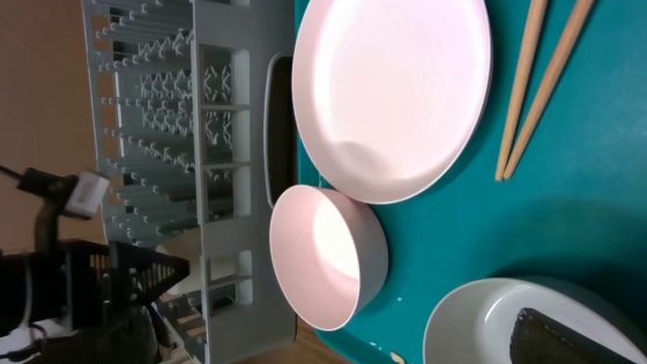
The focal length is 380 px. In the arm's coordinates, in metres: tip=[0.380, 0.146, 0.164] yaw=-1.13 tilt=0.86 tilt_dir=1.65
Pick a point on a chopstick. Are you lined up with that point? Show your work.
Chopstick: at (550, 83)
Going straight down, the gripper lands at: (553, 221)
Gap right in the image ≈ -0.006 m
Gap up in the image ≈ 0.074 m
Image right, in the arm's axes = (cos(yaw), sin(yaw)) = (cos(-1.13), sin(-1.13)) = (0.427, -0.904)
Image up, in the arm's axes = (-sin(yaw), cos(yaw)) = (0.904, 0.427)
Move = gap right × image right + gap up × image up = -0.006 × (0.427, -0.904) + 0.074 × (0.904, 0.427) = (0.064, 0.037) m
Goal = tip + move = (0.380, 0.146) + (0.064, 0.037) = (0.444, 0.183) m
Distance to move = √(0.064² + 0.037²) = 0.074 m
Lined up (within 0.02 m)? 0.074 ≥ 0.02, so no
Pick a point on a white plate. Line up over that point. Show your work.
White plate: at (392, 59)
Going straight down, the gripper lands at: (553, 221)
Gap right in the image ≈ -0.117 m
Gap up in the image ≈ 0.101 m
Image right, in the arm's axes = (cos(yaw), sin(yaw)) = (cos(-1.13), sin(-1.13)) = (0.427, -0.904)
Image up, in the arm's axes = (-sin(yaw), cos(yaw)) = (0.904, 0.427)
Move = gap right × image right + gap up × image up = -0.117 × (0.427, -0.904) + 0.101 × (0.904, 0.427) = (0.041, 0.149) m
Goal = tip + move = (0.380, 0.146) + (0.041, 0.149) = (0.421, 0.295) m
Distance to move = √(0.041² + 0.149²) = 0.155 m
Lined up before moving (within 0.02 m)? 0.155 ≥ 0.02, so no
